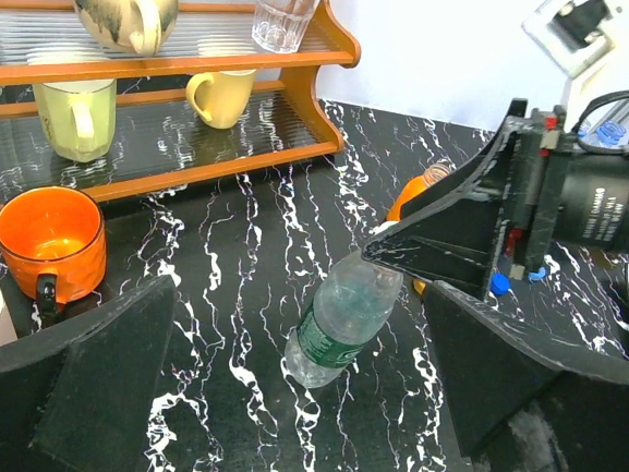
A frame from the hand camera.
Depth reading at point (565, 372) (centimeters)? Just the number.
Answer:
7.2
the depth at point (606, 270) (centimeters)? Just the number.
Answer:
74.4
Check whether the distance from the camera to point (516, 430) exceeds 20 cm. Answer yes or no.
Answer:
no
